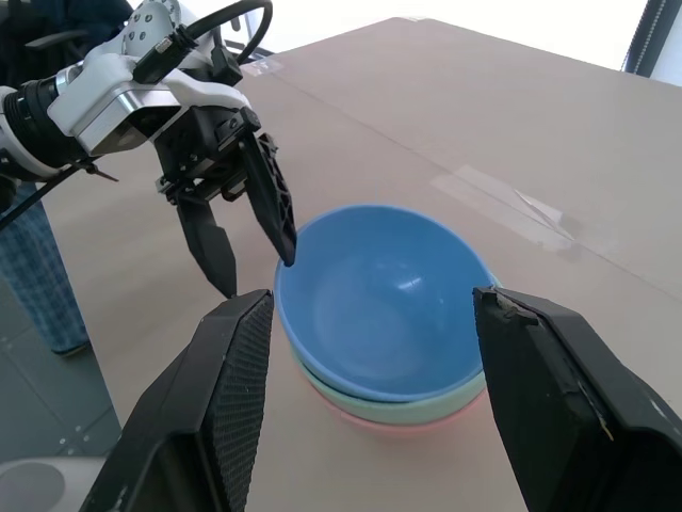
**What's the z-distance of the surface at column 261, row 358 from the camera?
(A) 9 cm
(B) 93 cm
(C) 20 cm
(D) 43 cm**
A

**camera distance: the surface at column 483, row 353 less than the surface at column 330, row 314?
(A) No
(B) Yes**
B

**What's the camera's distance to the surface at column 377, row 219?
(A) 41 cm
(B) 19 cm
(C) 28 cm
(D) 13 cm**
C

